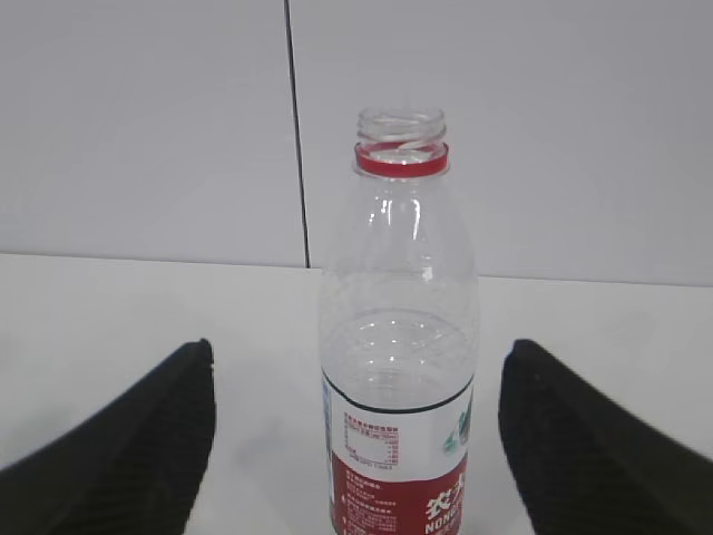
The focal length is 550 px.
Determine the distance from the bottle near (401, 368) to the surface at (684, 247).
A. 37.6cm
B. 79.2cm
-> A. 37.6cm
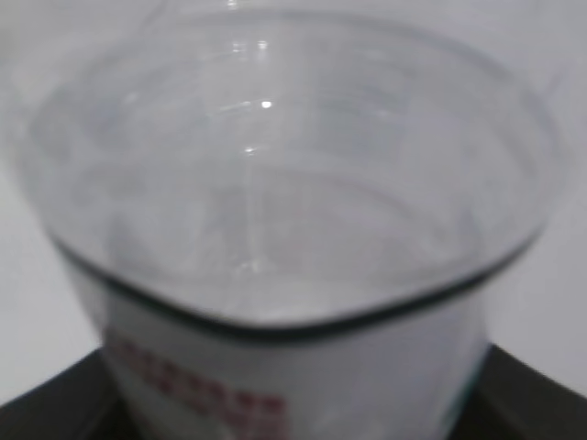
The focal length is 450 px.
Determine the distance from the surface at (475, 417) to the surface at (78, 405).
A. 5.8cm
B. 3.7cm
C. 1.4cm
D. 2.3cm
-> A. 5.8cm
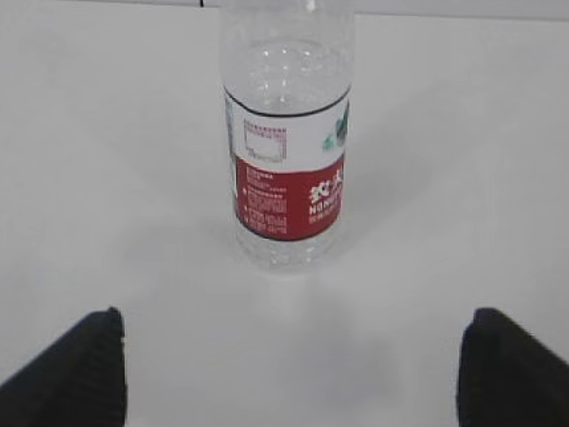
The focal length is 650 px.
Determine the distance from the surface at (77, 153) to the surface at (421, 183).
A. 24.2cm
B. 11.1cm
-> A. 24.2cm
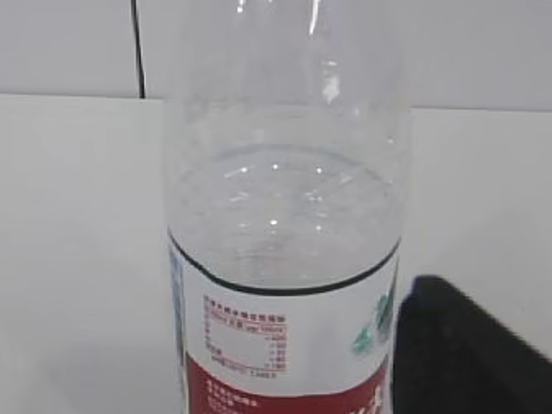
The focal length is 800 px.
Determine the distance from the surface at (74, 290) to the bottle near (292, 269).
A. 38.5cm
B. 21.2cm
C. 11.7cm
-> B. 21.2cm
